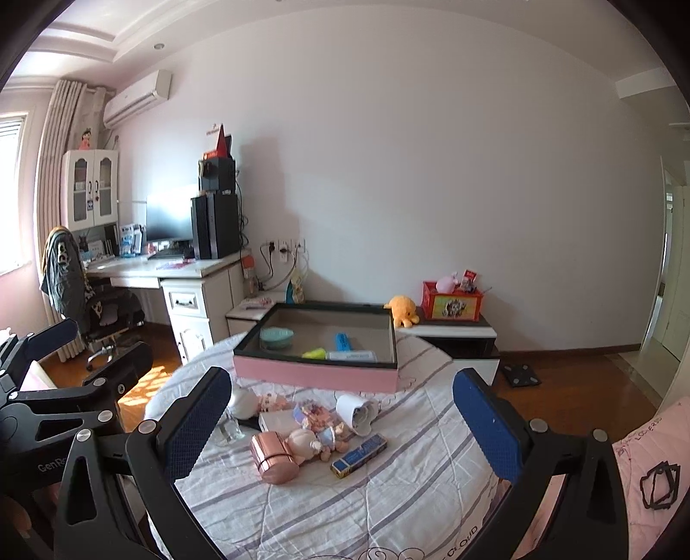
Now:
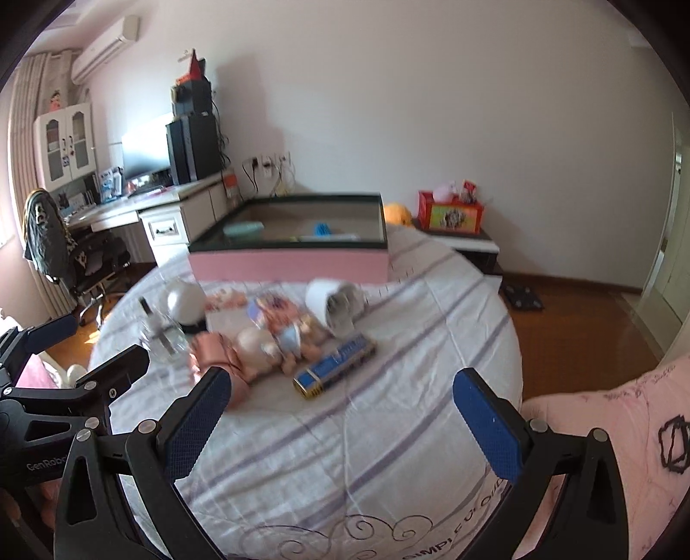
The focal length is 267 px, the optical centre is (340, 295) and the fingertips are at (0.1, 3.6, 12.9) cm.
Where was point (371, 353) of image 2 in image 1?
[384, 447]
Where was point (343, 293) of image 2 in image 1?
[365, 406]
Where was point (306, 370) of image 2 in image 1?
[340, 459]
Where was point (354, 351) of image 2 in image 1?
[372, 447]
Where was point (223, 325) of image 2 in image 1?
[274, 424]
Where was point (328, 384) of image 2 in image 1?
[355, 468]
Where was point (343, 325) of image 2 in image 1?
[363, 427]
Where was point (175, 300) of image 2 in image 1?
[234, 401]
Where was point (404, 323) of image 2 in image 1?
[407, 425]
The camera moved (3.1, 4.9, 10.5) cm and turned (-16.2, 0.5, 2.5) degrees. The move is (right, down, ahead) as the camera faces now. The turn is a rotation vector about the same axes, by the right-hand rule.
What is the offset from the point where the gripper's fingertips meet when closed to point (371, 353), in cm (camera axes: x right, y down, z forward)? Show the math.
In image 1: (384, 447)
Lens distortion: too large to triangulate
Depth by eye ~ 23.6 cm
Right of the camera ~ 2.9 cm
Down from the camera ~ 5.2 cm
Offset = (right, down, depth) - fingertips = (2.9, 5.2, 23.6) - (0.1, 3.6, 12.9) = (2.8, 1.6, 10.7) cm
Would the fingertips close on that exact spot? no
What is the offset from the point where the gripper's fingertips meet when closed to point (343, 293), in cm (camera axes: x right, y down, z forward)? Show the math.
In image 1: (365, 406)
Lens distortion: too large to triangulate
Depth by eye ~ 25.5 cm
Right of the camera = (x - centre x) * depth / focal length = (343 - 340) * 25.5 / 267 = 0.3 cm
Down from the camera = (y - centre y) * depth / focal length = (293 - 295) * 25.5 / 267 = -0.2 cm
Offset = (right, down, depth) - fingertips = (0.3, -0.2, 25.5) - (0.1, 3.6, 12.9) = (0.2, -3.8, 12.6) cm
Would the fingertips close on that exact spot? no
